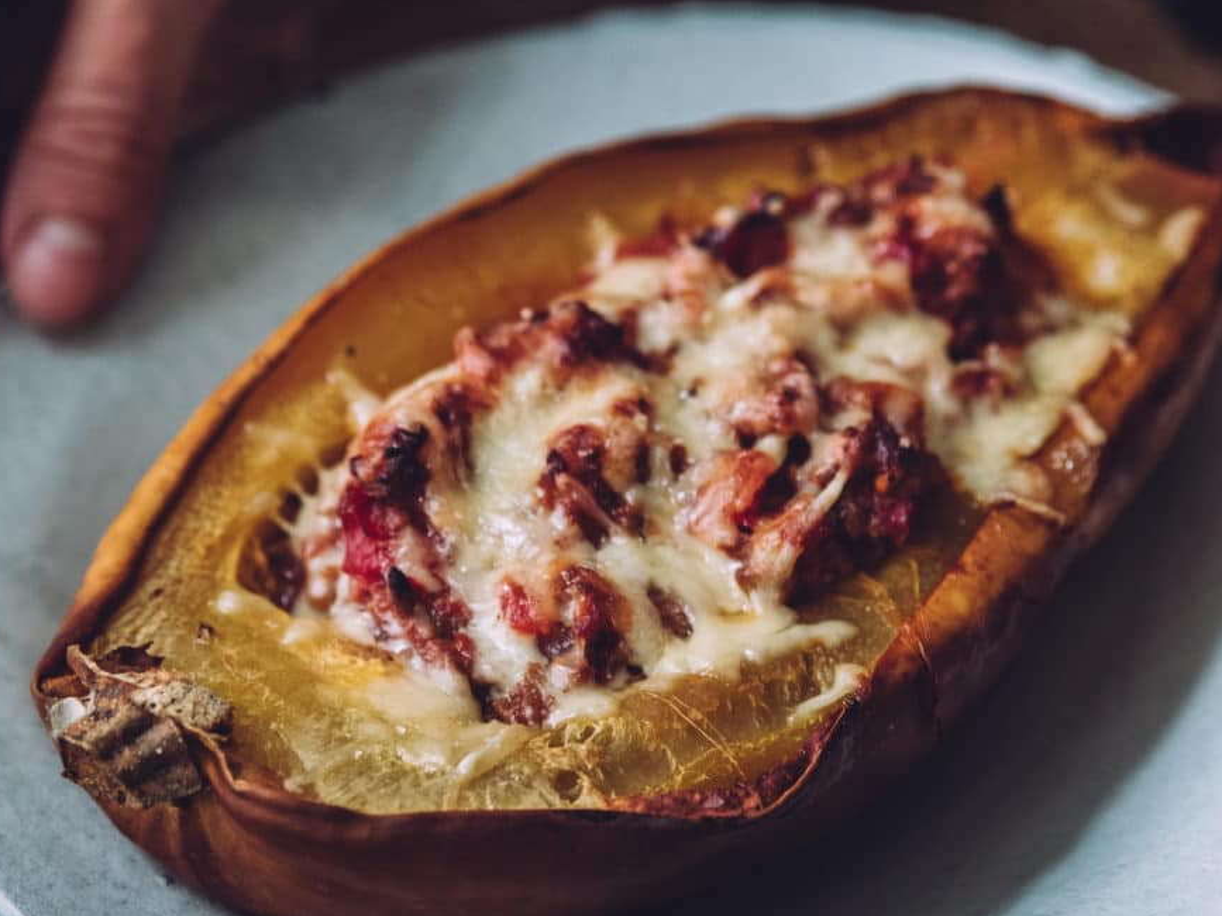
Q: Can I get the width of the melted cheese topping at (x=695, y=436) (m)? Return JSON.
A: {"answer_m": 0.072}
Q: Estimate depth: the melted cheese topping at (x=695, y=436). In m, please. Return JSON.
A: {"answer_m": 0.581}
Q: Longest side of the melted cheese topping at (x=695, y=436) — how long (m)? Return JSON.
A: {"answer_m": 0.135}
